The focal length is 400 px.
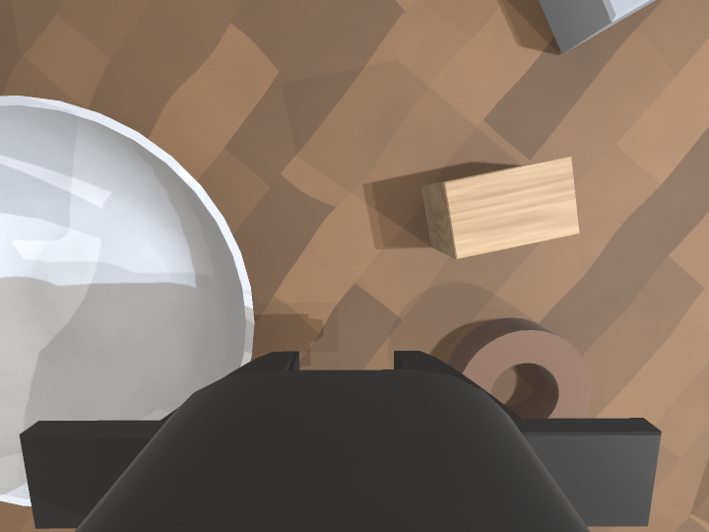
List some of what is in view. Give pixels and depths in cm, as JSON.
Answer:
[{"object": "bowl", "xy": [105, 278], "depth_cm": 17.7}, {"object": "block", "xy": [502, 208], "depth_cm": 14.5}]

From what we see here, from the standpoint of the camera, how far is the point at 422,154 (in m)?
0.179

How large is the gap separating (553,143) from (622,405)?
5.45 inches

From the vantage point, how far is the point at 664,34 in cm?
17.5

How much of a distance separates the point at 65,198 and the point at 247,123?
8.3cm

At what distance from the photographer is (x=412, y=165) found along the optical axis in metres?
0.179

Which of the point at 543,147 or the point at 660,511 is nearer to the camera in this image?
the point at 543,147

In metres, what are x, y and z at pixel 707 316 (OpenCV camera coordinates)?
(0.177, 0.025, 0.198)

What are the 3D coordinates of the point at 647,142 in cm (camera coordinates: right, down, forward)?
(13.5, -5.7, 18.3)

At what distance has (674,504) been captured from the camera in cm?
21.5

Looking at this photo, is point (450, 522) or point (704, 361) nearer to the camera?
point (450, 522)

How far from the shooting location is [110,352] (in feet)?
0.598

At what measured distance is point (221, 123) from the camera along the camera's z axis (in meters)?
0.172

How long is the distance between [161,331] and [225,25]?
13.7cm

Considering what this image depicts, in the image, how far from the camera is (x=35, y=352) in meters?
0.180

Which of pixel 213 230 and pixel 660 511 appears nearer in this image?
pixel 213 230

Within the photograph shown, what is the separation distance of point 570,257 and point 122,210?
0.677 feet

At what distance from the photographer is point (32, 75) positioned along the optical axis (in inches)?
6.53
